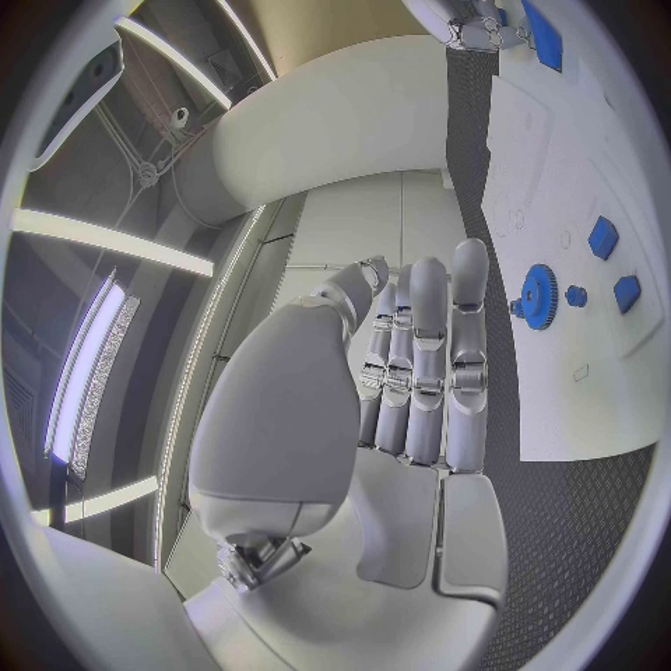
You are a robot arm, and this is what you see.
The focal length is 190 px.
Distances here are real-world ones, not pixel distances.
Measured point to point, the spot at pixel column 355, row 193 and the spot at pixel column 462, row 171 are 1.3 m apart.
In this image, the depth of the spot at pixel column 462, row 171 is roughly 0.4 m.
Comparing the spot at pixel column 502, row 424 and the spot at pixel column 355, row 193, the smaller distance from the camera belongs to the spot at pixel column 502, row 424.
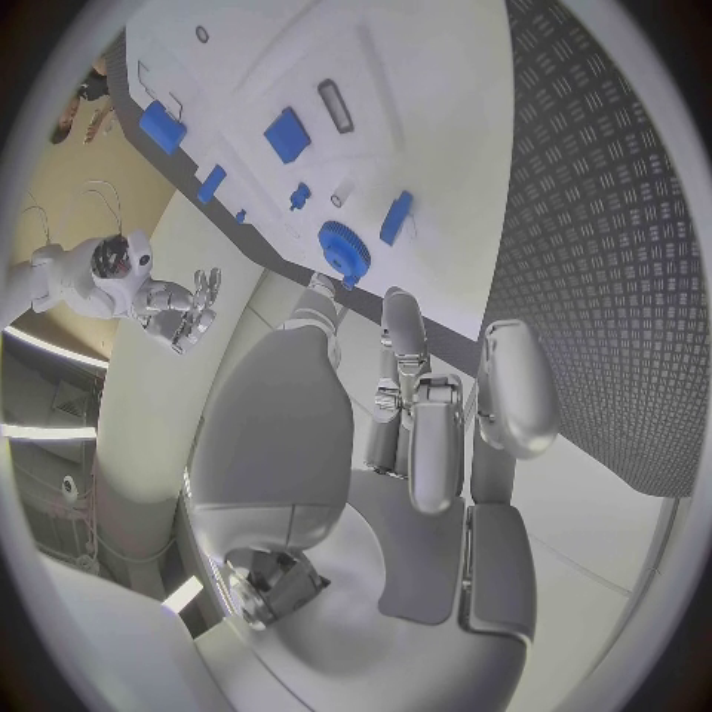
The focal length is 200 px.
Measured point to point, the spot at pixel column 272, row 244 and the spot at pixel column 485, row 297 are 0.4 m apart.
In this image, the depth of the spot at pixel column 303, row 147 is roughly 0.1 m.
Comparing the spot at pixel column 344, row 245 and the spot at pixel column 319, row 152, the smaller distance from the camera belongs to the spot at pixel column 319, row 152.
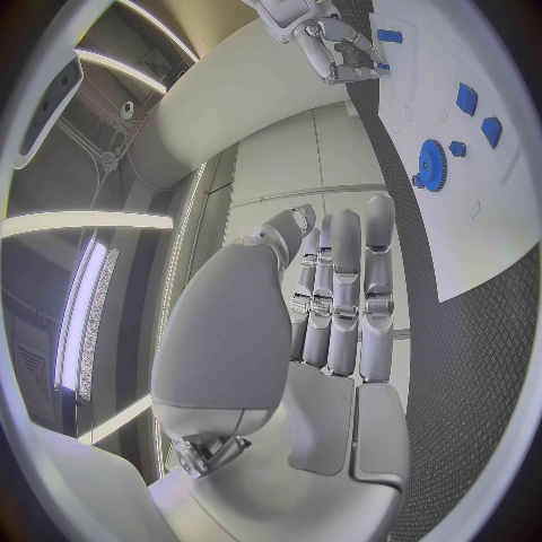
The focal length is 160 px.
Measured point to point, the spot at pixel column 254, row 171 and the spot at pixel column 201, row 197 are 0.8 m apart.
In this image, the depth of the spot at pixel column 201, row 197 is roughly 1.8 m.
Comparing the spot at pixel column 199, row 201 and the spot at pixel column 254, row 171, the smaller distance from the camera belongs to the spot at pixel column 254, row 171.
